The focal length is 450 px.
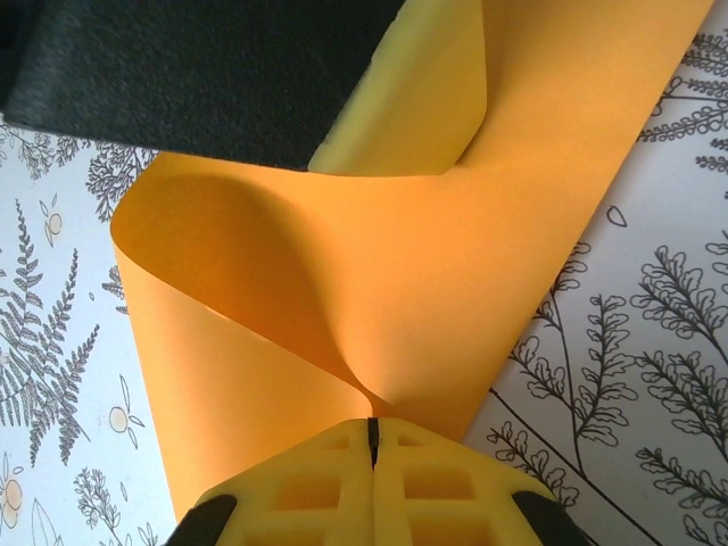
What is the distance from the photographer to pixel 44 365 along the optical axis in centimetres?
15.5

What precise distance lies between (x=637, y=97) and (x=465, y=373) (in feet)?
0.19

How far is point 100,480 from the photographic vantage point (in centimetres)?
14.0

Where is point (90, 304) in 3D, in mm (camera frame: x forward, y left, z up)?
(145, 91, -10)

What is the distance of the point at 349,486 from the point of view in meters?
0.07

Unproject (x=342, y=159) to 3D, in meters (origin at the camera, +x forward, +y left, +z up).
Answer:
(0.061, 0.003, 0.016)

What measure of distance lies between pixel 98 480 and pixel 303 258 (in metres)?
0.11

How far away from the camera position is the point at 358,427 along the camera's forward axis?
0.279ft

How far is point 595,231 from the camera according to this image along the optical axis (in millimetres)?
81

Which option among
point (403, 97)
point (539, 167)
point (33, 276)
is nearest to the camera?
point (403, 97)

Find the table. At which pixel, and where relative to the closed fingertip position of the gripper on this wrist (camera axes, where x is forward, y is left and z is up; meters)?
(637, 342), offset (-0.016, -0.046, 0.023)

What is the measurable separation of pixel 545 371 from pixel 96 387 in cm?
13.6

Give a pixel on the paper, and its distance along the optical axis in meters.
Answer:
(455, 286), 0.089 meters

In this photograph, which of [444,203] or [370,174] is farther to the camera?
[444,203]

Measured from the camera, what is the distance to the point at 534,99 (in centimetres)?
8.3

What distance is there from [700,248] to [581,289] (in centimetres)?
1.9

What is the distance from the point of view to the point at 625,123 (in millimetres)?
77

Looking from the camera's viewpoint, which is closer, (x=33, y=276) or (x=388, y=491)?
(x=388, y=491)

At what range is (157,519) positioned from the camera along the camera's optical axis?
0.13m
